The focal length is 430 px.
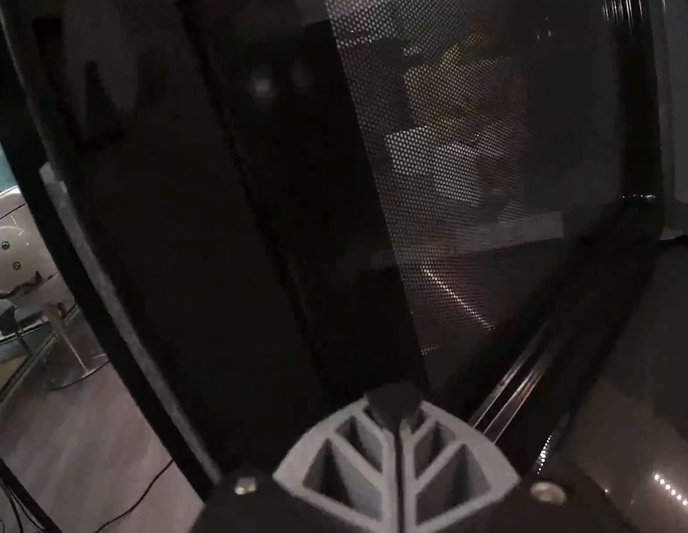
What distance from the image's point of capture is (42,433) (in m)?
2.234

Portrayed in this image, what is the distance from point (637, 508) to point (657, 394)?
0.268 ft

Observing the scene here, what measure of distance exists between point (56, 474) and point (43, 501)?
173 millimetres

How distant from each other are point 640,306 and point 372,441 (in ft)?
0.987

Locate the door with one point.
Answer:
[445, 161]

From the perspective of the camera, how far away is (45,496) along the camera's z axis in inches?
66.52

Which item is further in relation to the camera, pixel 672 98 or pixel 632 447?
pixel 672 98

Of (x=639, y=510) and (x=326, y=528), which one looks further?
(x=639, y=510)

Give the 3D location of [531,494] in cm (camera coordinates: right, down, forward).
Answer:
(3.2, 4.0, 6.8)

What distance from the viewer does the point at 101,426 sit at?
2.116 meters

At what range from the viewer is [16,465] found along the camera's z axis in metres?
2.008

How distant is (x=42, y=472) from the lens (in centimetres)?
187.5

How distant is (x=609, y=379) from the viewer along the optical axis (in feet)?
0.806

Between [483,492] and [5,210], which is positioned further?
[5,210]

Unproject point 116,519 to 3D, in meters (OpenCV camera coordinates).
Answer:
(-0.847, 0.910, 1.462)

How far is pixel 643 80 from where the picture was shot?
310mm

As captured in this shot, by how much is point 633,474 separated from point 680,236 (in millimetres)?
267

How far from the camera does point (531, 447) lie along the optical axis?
21.1 cm
